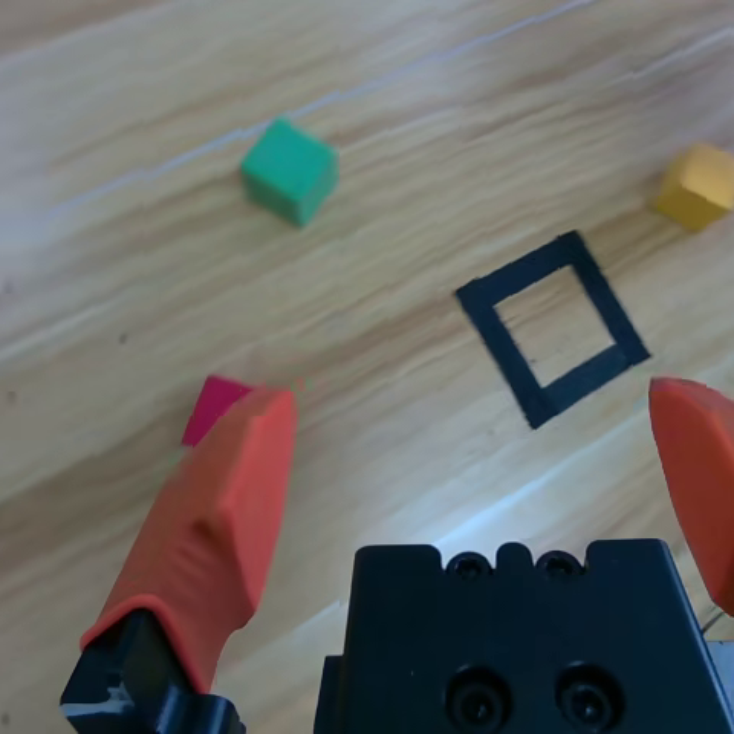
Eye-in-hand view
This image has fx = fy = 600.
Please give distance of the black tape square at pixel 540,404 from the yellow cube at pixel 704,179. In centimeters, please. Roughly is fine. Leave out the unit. 19
